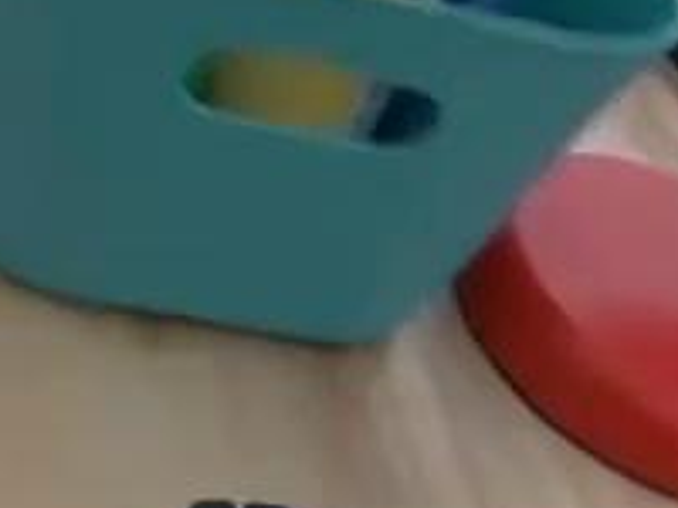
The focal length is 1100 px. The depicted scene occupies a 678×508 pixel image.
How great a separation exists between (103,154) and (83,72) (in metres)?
0.023

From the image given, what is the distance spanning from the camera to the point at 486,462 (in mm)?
323

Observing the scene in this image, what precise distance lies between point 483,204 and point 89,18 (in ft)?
0.371

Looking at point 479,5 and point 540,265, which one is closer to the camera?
point 479,5

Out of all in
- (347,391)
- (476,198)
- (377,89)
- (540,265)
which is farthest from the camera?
(540,265)

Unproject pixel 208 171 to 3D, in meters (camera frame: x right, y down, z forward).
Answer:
(-0.032, -0.020, 0.264)

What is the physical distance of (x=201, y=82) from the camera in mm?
259

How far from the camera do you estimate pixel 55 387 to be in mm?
278

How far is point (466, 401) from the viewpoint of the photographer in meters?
0.339

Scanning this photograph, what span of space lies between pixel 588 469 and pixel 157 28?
0.621ft

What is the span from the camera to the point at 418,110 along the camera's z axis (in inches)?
10.56

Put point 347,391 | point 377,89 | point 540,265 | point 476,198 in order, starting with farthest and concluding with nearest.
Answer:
1. point 540,265
2. point 347,391
3. point 476,198
4. point 377,89

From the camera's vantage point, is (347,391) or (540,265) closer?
(347,391)

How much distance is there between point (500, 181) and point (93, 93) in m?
0.104

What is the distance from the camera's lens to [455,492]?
308 millimetres

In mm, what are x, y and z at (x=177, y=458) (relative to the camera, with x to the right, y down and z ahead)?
(-42, 53, 277)

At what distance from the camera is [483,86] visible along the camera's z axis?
25.6 centimetres

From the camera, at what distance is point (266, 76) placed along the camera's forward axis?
0.256 meters

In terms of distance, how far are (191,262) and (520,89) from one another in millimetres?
92

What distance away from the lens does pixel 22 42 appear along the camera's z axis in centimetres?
24.2

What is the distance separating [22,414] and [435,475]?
0.381 ft

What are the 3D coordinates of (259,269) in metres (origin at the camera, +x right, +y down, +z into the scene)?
(-0.022, 0.004, 0.294)
